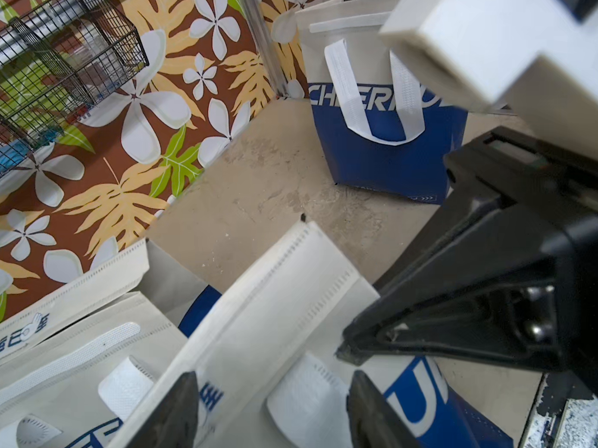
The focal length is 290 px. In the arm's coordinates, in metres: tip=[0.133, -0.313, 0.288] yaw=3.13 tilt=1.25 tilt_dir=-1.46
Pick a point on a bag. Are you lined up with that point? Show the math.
Bag: pixel (388, 128)
Where the gripper would land if lowered vertically: (301, 412)
Gap right in the picture ≈ 0.107 m
Gap up in the picture ≈ 0.310 m
Picture right, in the arm's axes = (cos(yaw), sin(yaw)) = (cos(3.13), sin(3.13)) = (-1.000, 0.012)
Picture up, in the arm's axes = (-sin(yaw), cos(yaw)) = (-0.012, -1.000)
Move = gap right × picture right + gap up × picture up = 0.107 × (-1.000, 0.012) + 0.310 × (-0.012, -1.000) = (-0.111, -0.309) m
Goal = tip + move = (0.133, -0.313) + (-0.111, -0.309) = (0.022, -0.622) m
Length of the move = √((-0.111)² + (-0.309)²) = 0.328 m
Lined up (within 0.02 m)? 0.328 ≥ 0.02, so no
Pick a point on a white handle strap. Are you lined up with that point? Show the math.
White handle strap: pixel (405, 83)
Where the gripper would land if lowered vertically: (301, 412)
Gap right in the picture ≈ 0.123 m
Gap up in the picture ≈ 0.280 m
Picture right, in the arm's axes = (cos(yaw), sin(yaw)) = (cos(3.13), sin(3.13)) = (-1.000, 0.012)
Picture up, in the arm's axes = (-sin(yaw), cos(yaw)) = (-0.012, -1.000)
Move = gap right × picture right + gap up × picture up = 0.123 × (-1.000, 0.012) + 0.280 × (-0.012, -1.000) = (-0.126, -0.279) m
Goal = tip + move = (0.133, -0.313) + (-0.126, -0.279) = (0.007, -0.592) m
Length of the move = √((-0.126)² + (-0.279)²) = 0.306 m
Lined up (within 0.02 m)? 0.306 ≥ 0.02, so no
